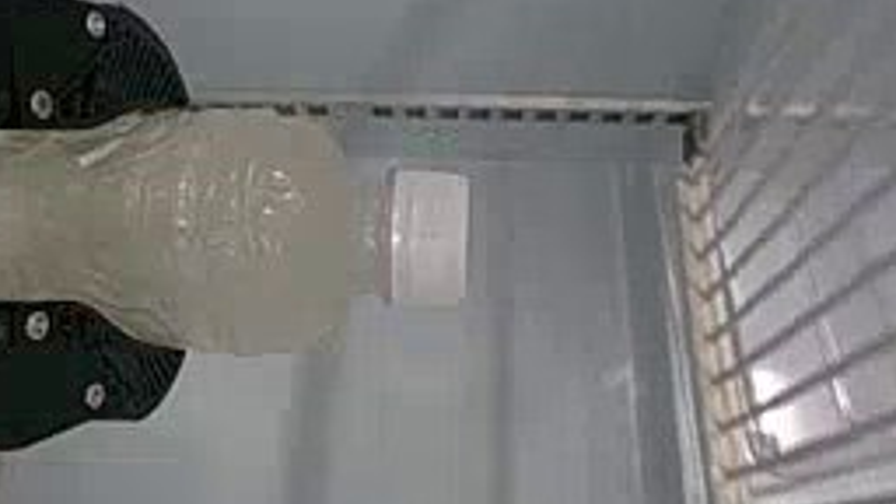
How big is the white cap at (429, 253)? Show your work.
True size ≈ 2.8 cm
Opposite edges: (428, 306), (432, 173)
Apparent size = √((432 - 428)² + (306 - 173)²) = 133 px
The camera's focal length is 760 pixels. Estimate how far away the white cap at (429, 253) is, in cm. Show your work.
Distance from the camera = focal length · true size / apparent size = 760 · 2.8 / 133 = 16.0 cm
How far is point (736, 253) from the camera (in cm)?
26.9
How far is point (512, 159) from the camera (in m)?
0.349
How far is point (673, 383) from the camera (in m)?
0.312
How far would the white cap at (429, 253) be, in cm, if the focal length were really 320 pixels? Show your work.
Distance from the camera = focal length · true size / apparent size = 320 · 2.8 / 133 = 6.7 cm
